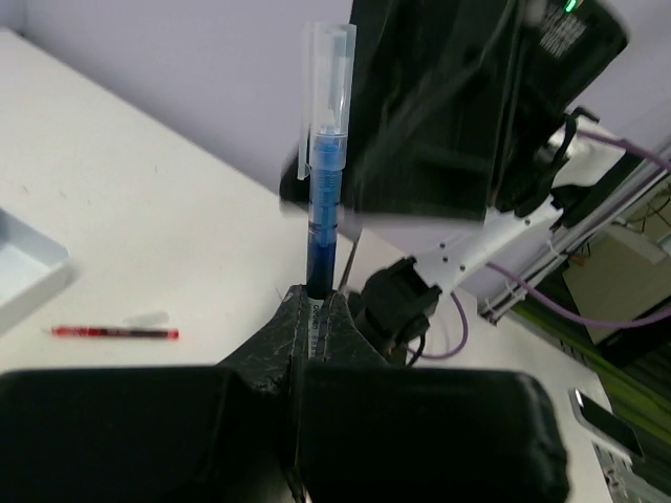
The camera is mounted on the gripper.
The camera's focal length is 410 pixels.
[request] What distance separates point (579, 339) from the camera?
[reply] 294 cm
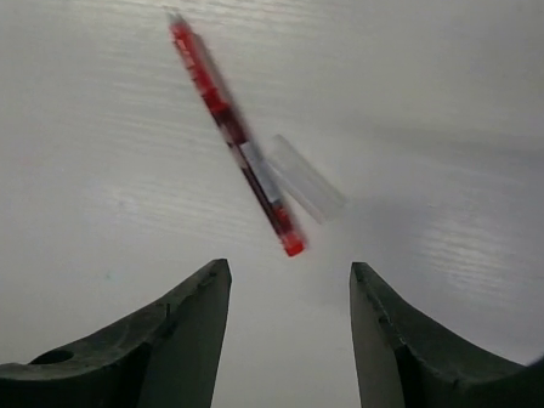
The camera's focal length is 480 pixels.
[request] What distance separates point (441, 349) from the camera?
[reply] 8 cm
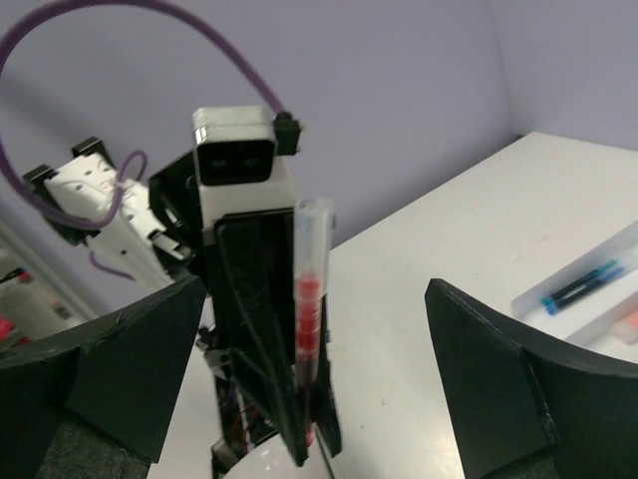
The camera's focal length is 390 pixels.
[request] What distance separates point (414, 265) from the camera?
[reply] 69 cm
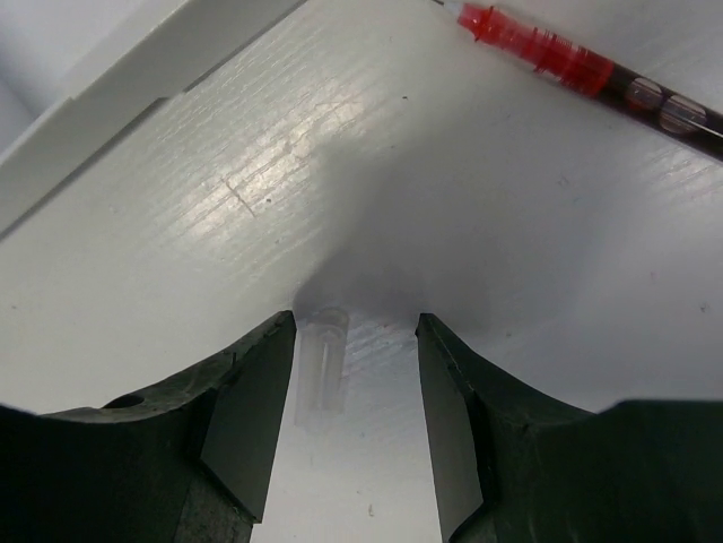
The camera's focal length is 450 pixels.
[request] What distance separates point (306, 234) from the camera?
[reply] 14 cm
